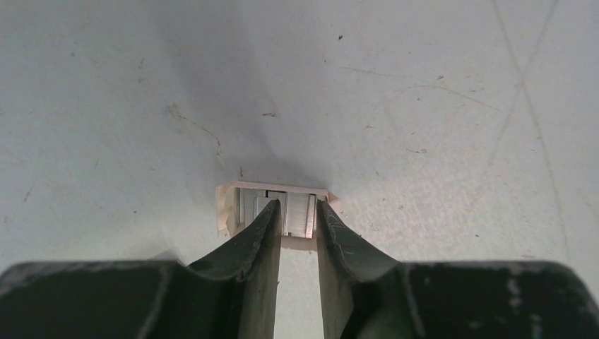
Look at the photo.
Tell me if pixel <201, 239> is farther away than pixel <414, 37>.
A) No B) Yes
B
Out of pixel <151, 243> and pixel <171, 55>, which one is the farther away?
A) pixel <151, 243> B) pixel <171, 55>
A
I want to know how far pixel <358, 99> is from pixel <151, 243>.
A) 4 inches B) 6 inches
B
